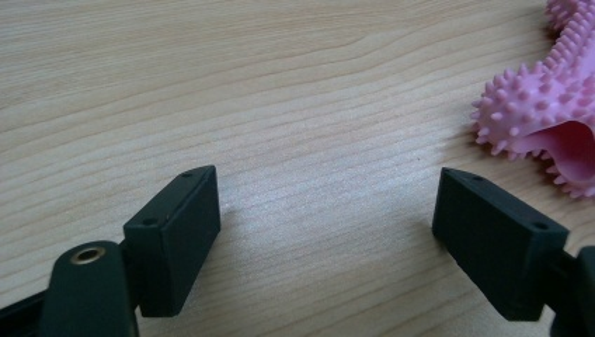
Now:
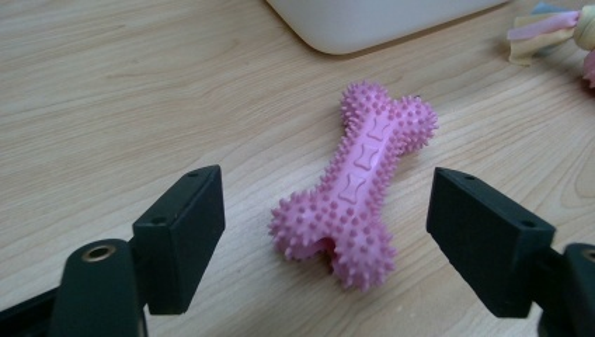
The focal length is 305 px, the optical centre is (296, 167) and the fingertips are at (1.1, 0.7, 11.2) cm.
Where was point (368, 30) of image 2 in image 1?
out of view
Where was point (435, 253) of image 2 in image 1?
out of view
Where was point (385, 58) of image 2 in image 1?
out of view
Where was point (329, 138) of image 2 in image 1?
[523, 40]
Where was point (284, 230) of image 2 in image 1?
[499, 112]
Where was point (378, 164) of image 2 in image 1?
out of view
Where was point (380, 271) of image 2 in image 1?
out of view
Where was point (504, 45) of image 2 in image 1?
out of view
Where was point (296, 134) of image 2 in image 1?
[481, 30]
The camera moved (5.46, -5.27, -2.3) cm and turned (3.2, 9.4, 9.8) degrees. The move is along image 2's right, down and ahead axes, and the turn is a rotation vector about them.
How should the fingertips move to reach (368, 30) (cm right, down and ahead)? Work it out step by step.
Match in image 1: out of view, so can't triangulate
Estimated depth ≈ 21.0 cm
Right of the camera ≈ 5.0 cm
Down from the camera ≈ -9.6 cm
Offset = (right, down, depth) - fingertips = (5.0, -9.6, 21.0) - (1.1, 0.7, 11.2) = (3.9, -10.3, 9.8) cm
If I closed now, would that point be between the fingertips? no
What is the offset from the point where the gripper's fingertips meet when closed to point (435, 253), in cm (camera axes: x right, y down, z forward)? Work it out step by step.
Match in image 1: out of view, so can't triangulate
Estimated depth ≈ 15.5 cm
Right of the camera = (x - centre x) * depth / focal length = (435 - 296) * 15.5 / 305 = 7.1 cm
Down from the camera = (y - centre y) * depth / focal length = (253 - 167) * 15.5 / 305 = 4.4 cm
Offset = (right, down, depth) - fingertips = (7.1, 4.4, 15.5) - (1.1, 0.7, 11.2) = (6.0, 3.7, 4.3) cm
If I closed now, would that point be between the fingertips? no
